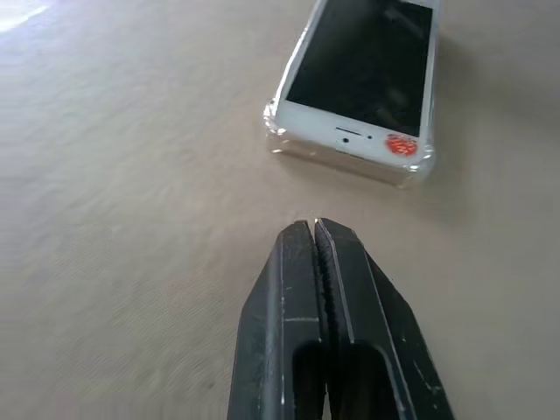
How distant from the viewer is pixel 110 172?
118 mm

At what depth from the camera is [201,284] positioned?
0.109m

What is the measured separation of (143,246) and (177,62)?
0.089 m

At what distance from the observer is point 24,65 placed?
5.68 inches

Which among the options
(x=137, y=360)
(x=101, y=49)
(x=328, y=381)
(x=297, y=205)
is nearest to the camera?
(x=328, y=381)

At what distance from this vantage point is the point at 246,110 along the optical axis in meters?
0.141

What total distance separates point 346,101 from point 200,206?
69mm

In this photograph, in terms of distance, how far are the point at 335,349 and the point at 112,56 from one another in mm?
156

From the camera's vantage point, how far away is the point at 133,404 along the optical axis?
0.082m

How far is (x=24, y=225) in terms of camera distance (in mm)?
105

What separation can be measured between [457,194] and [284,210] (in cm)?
6.7

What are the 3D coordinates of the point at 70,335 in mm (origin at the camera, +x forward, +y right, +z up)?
(91, -56, -33)

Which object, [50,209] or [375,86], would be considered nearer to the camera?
[50,209]

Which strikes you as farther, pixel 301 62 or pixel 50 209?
pixel 301 62

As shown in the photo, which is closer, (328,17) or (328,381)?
(328,381)

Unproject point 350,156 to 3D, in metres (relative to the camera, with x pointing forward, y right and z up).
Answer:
(0.123, 0.025, 0.020)

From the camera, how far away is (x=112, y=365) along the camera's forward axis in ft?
0.289

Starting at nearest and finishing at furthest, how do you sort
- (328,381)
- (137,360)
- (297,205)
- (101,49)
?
(328,381)
(137,360)
(297,205)
(101,49)

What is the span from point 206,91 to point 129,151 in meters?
0.043

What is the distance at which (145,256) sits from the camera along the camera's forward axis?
0.361 feet

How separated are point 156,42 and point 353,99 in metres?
0.097

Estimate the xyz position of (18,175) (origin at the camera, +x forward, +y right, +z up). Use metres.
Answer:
(0.115, -0.088, 0.012)

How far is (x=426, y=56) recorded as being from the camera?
0.153 meters
